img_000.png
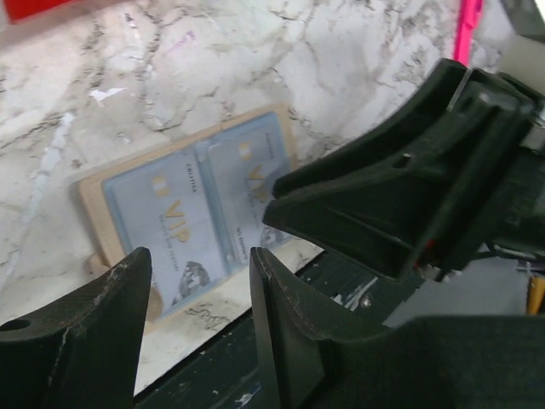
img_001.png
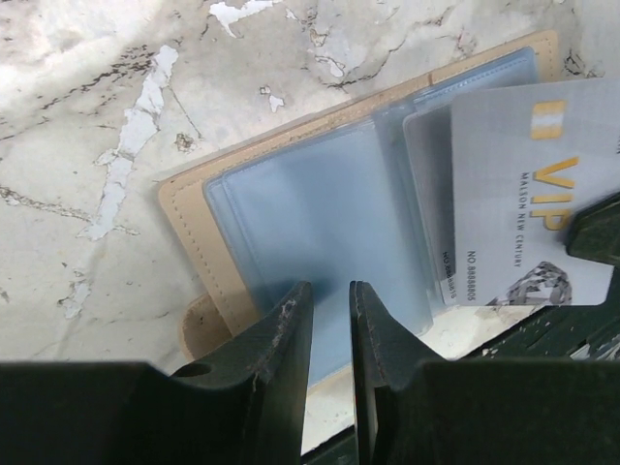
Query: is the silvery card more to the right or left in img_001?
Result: right
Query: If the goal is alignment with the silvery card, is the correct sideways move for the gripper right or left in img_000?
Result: left
